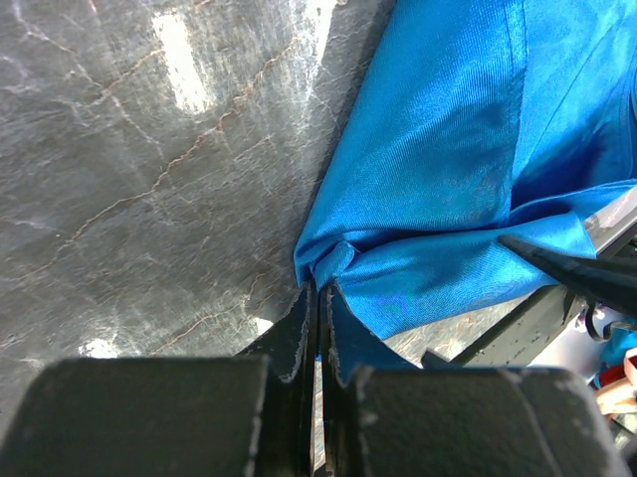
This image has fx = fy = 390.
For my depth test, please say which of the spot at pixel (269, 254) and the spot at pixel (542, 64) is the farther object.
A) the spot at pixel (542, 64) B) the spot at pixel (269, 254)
A
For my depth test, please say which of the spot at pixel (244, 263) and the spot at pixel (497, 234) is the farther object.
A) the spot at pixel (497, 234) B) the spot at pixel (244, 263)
A
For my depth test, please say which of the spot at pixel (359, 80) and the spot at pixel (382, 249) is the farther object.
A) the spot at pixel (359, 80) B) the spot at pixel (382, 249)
B
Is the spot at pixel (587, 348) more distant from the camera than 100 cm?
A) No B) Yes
A
